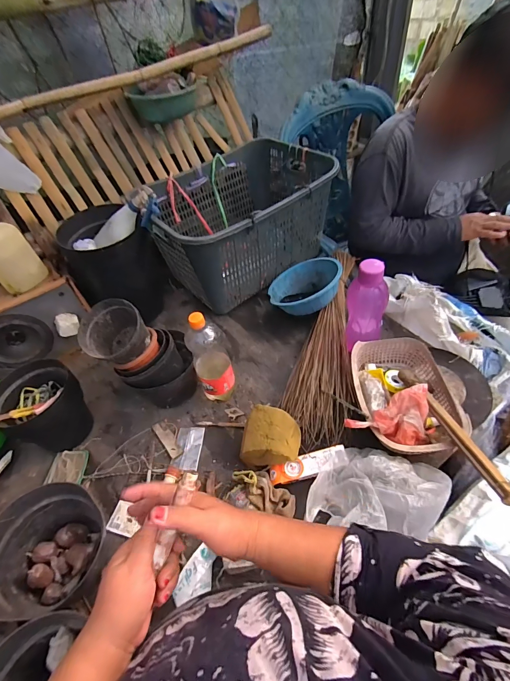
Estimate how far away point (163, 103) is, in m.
0.955
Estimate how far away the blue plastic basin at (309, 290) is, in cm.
100.1
